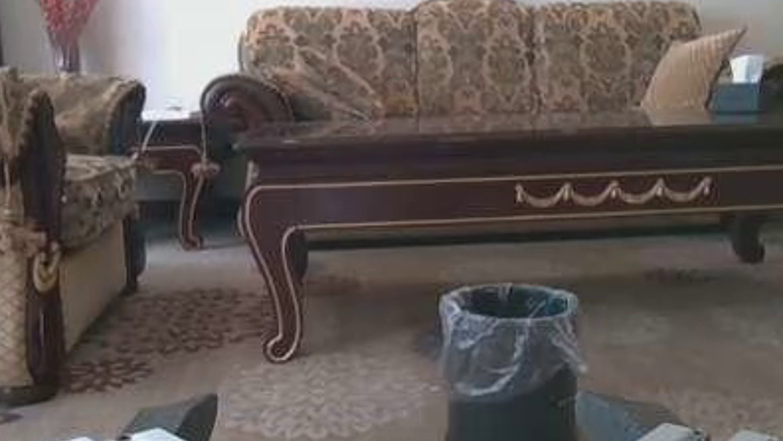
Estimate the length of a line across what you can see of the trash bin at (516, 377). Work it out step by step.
Real size ≈ 21.3 cm
Opposite edges: (446, 381), (580, 375)
Size in pixels = √((580 − 446)² + (381 − 375)²) = 134 px
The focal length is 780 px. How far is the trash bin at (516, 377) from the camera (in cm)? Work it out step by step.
Depth = focal length × real size / size in pixels = 780 × 21.3 / 134 = 124.0 cm
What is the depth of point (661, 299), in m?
2.17
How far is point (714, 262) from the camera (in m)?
2.59
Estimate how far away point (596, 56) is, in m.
3.43
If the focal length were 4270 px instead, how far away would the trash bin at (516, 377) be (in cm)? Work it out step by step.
Depth = focal length × real size / size in pixels = 4270 × 21.3 / 134 = 678.7 cm
